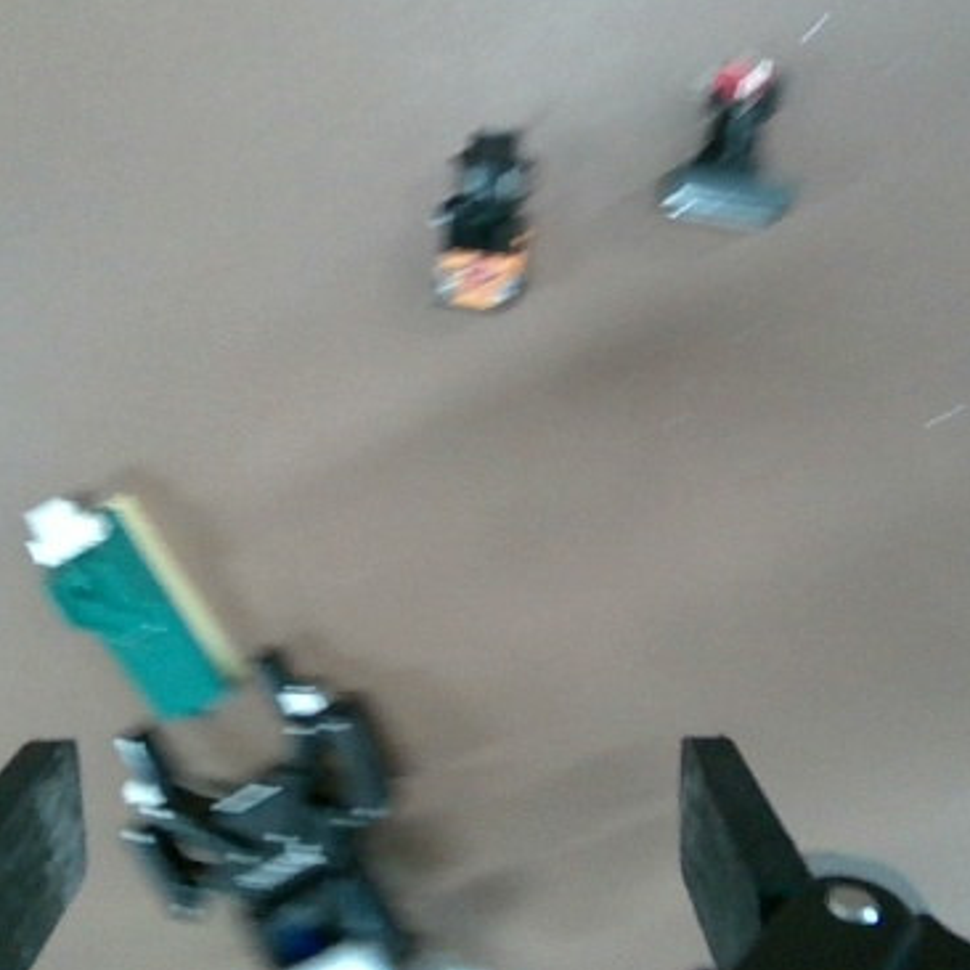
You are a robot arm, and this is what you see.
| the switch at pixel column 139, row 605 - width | 6 centimeters. |
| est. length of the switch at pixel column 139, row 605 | 13 centimeters. |
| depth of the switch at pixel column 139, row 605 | 52 centimeters. |
